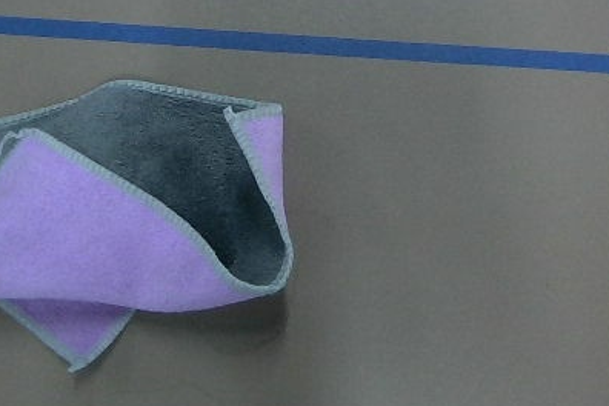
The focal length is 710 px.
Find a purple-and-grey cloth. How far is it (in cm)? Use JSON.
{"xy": [108, 203], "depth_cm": 32.9}
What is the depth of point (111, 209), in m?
0.33
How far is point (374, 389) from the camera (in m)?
0.36
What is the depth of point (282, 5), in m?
0.39
